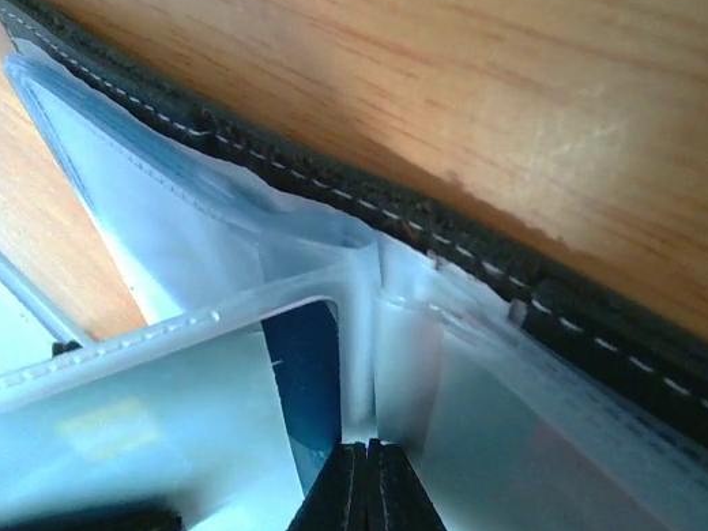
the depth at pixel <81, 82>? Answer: 3.1 in
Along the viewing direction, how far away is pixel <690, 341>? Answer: 1.7 in
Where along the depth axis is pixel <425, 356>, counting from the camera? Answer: 2.4 in
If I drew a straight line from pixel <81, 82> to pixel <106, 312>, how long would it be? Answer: 7.0 in
